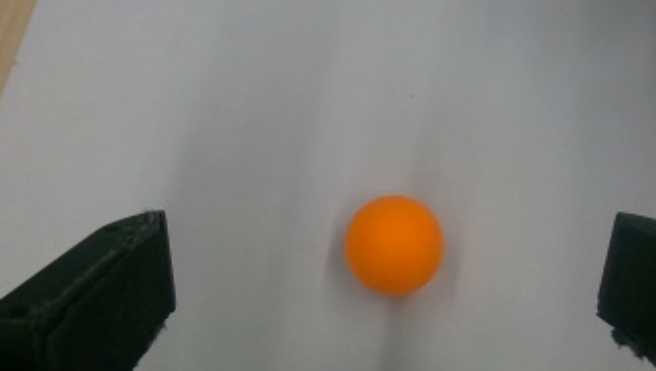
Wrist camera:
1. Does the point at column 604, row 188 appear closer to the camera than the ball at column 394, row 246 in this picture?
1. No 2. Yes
1
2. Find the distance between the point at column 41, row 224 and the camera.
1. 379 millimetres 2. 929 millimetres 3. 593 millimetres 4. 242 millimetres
4
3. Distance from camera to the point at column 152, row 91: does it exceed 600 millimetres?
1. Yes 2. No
2
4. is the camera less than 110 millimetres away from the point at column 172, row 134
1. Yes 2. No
2
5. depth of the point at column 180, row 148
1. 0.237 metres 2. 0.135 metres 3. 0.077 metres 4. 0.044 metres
1
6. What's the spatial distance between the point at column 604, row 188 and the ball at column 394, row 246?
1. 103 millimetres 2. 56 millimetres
1
